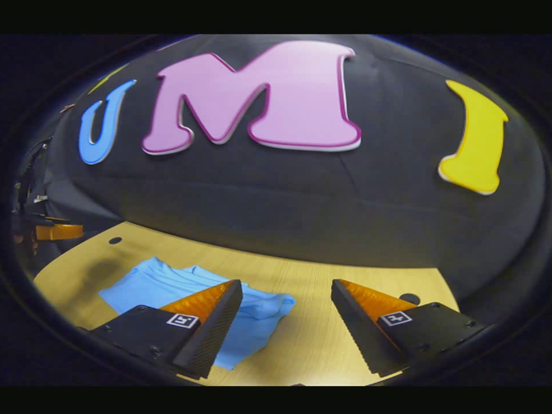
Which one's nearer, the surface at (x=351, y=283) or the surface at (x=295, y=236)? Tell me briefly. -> Looks like the surface at (x=351, y=283).
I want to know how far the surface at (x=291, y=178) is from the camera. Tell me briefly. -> 28.7 centimeters or so.
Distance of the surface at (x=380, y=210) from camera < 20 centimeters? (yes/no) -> no
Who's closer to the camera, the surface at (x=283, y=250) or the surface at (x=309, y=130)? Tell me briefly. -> Going with the surface at (x=309, y=130).
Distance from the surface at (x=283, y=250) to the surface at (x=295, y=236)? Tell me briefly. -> Somewhere around 7.4 centimeters.
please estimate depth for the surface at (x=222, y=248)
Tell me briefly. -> Estimated at 48.7 centimeters.
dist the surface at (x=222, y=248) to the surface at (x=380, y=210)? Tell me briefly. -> About 43.1 centimeters.
